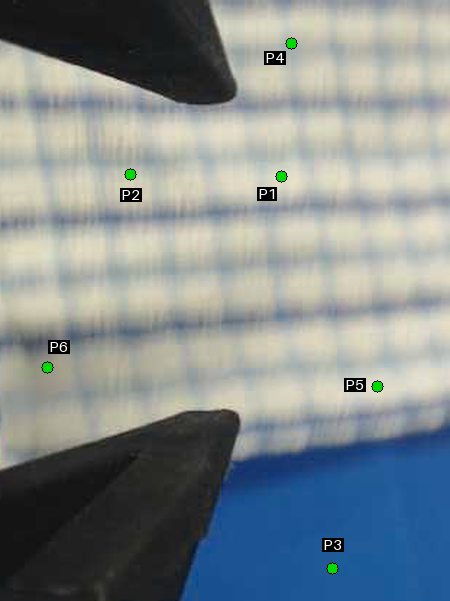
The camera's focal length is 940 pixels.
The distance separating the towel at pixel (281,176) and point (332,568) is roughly 9.5 cm.
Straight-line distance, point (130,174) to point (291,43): 5.5 cm.
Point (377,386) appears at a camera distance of 23.2 cm.
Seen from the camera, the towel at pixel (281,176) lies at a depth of 23.0 cm.
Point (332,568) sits 22.7 cm from the camera.
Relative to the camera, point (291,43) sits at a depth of 23.4 cm.
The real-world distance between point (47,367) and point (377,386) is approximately 8.1 cm.
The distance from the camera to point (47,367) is 20.7 cm.
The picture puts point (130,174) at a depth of 21.7 cm.
